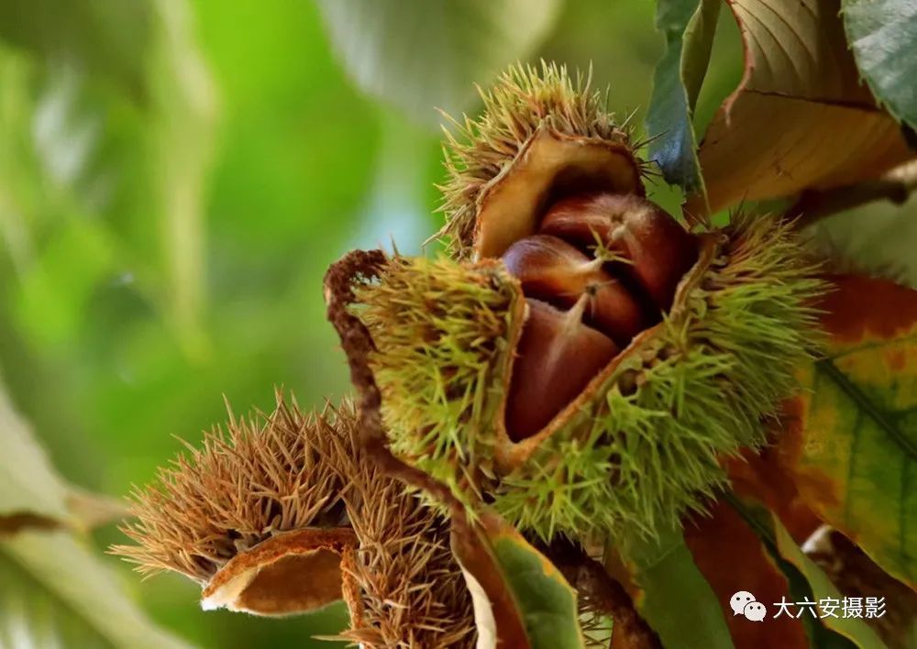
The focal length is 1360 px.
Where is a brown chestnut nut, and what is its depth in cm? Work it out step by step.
Pixel: (629, 237)
Endpoints: (557, 203), (688, 269)
Span in pixels = √((688 - 557)² + (269 - 203)²) = 147 px
True span ≈ 2.5 cm
Distance from the camera = focal length × true span / span in pixels = 1360 × 2.5 / 147 = 23.1 cm
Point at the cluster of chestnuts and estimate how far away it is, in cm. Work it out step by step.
Pixel: (589, 294)
Endpoints: (508, 432), (646, 199)
Span in pixels = √((646 - 508)² + (432 - 199)²) = 271 px
True span ≈ 4.6 cm
Distance from the camera = focal length × true span / span in pixels = 1360 × 4.6 / 271 = 23.1 cm
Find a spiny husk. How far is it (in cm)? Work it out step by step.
Pixel: (624, 407)
Endpoints: (390, 422), (812, 352)
Span in pixels = √((812 - 390)² + (422 - 352)²) = 428 px
True span ≈ 7.0 cm
Distance from the camera = focal length × true span / span in pixels = 1360 × 7.0 / 428 = 22.2 cm
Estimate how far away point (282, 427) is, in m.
0.255
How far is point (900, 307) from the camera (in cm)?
24.9
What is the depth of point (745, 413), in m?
0.232
